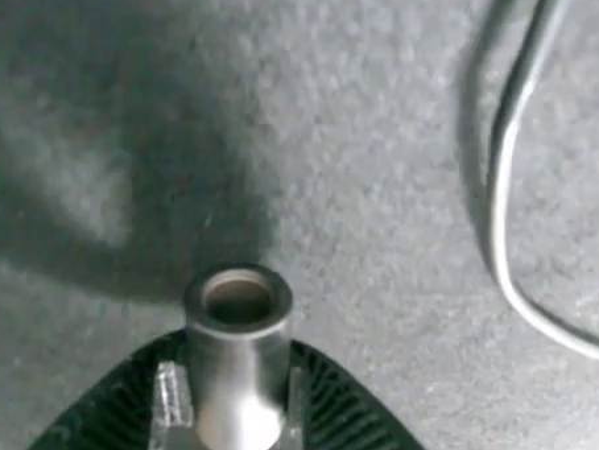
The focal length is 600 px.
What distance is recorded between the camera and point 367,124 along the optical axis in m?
0.104

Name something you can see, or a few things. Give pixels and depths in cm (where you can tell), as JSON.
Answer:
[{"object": "dark grey sleeve", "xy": [239, 342], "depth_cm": 10.1}, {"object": "black cable", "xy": [503, 143]}]

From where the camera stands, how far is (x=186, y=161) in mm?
108

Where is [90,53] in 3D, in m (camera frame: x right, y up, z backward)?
(-0.032, 0.026, -0.091)

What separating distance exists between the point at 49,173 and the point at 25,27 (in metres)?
0.028

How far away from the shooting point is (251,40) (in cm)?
9.2

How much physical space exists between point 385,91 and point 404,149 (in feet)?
0.042

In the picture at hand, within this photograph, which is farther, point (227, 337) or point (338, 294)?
point (338, 294)

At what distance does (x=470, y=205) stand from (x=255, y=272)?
0.044m

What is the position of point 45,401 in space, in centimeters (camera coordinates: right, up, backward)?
(-7.5, -5.2, -17.0)

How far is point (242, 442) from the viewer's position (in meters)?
0.122

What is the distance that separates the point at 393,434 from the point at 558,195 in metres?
0.057

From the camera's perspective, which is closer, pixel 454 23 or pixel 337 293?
pixel 454 23

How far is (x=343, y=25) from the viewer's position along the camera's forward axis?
0.092 metres

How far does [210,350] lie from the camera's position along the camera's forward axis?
104mm

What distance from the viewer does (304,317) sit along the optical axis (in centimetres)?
14.6

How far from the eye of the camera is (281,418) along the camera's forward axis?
4.90 inches
